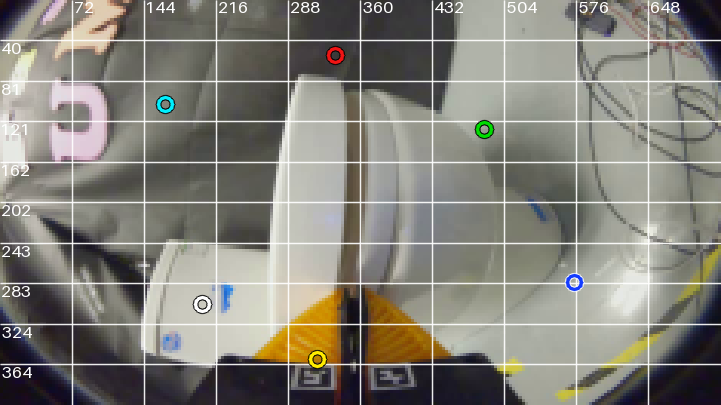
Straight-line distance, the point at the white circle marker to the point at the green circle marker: 72.1 centimeters.
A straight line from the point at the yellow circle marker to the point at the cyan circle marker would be 73.5 centimeters long.
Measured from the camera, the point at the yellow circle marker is 8.2 centimeters away.
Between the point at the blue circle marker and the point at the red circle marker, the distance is 73.8 centimeters.
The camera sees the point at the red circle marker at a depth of 56.2 centimeters.
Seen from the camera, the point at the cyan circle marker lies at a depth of 50.2 centimeters.
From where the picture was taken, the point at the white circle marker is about 38.6 centimeters away.
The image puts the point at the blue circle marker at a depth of 28.7 centimeters.
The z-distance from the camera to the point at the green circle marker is 54.2 centimeters.
